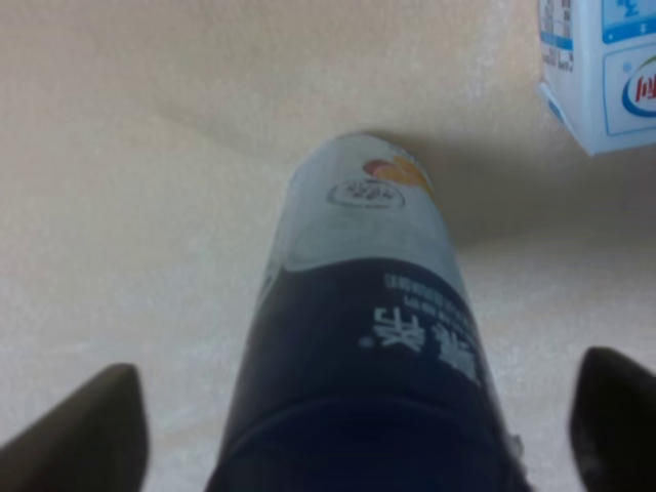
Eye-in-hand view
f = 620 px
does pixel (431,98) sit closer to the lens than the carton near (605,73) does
no

